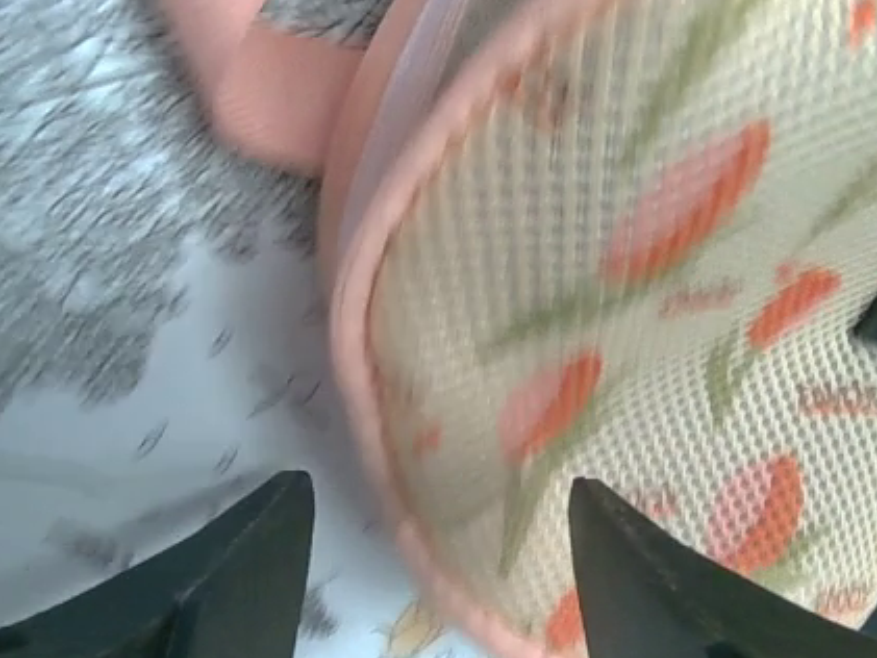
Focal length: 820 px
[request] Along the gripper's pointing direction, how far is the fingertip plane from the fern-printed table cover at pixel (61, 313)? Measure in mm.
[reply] 8
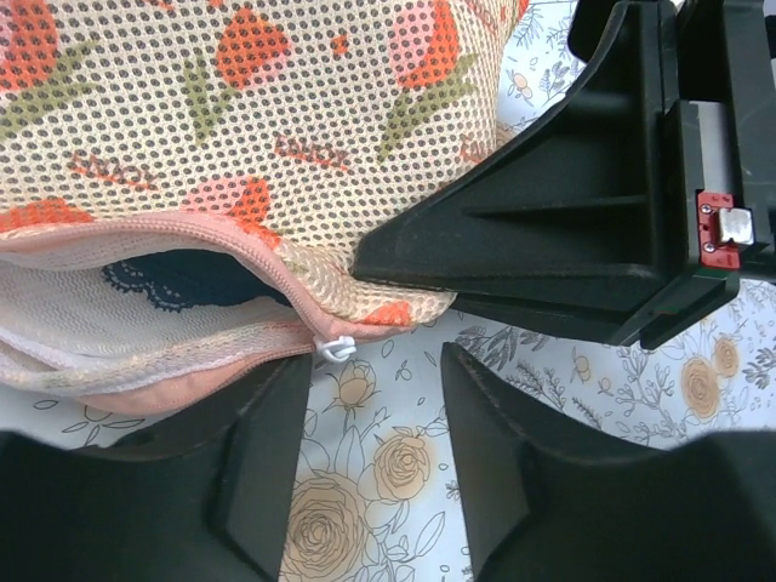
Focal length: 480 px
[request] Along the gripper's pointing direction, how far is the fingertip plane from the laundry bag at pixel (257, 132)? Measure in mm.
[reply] 40
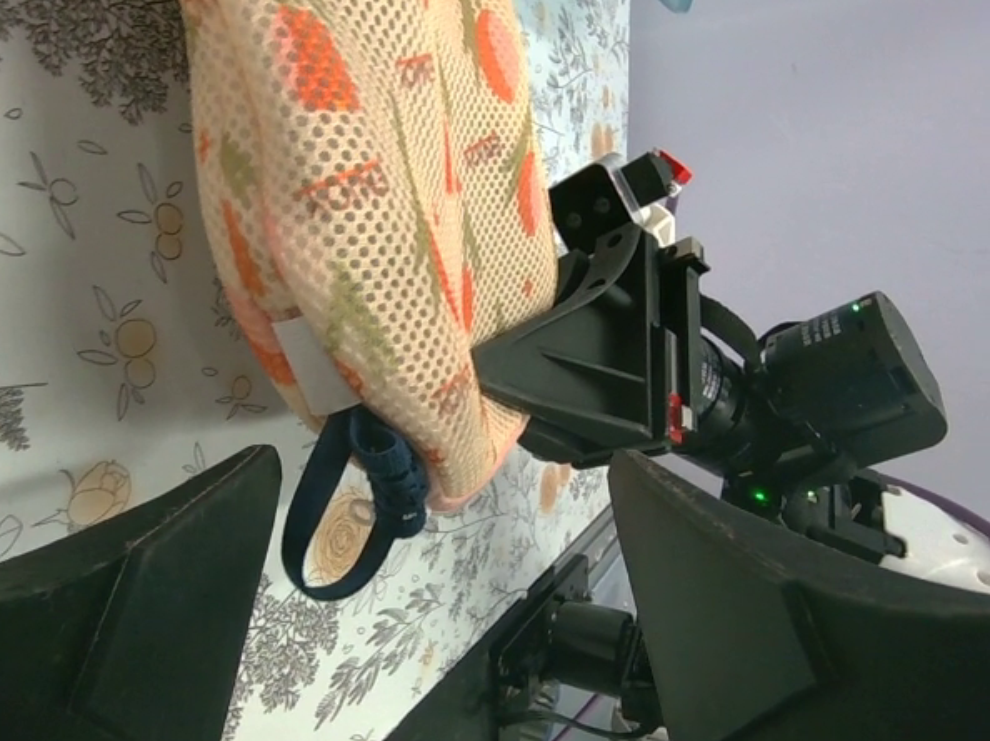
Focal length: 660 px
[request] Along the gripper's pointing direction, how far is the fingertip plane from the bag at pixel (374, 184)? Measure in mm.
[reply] 32
